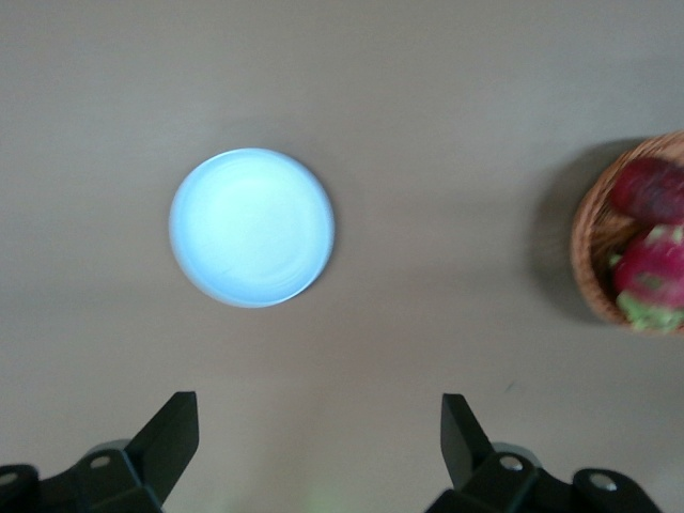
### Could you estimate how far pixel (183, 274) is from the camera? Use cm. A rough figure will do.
55

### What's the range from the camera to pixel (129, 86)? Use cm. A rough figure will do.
50

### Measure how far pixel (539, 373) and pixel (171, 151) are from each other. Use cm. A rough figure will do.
59

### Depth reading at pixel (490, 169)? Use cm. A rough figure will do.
52

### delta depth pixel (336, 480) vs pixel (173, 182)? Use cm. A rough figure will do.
11

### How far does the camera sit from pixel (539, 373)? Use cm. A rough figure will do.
59

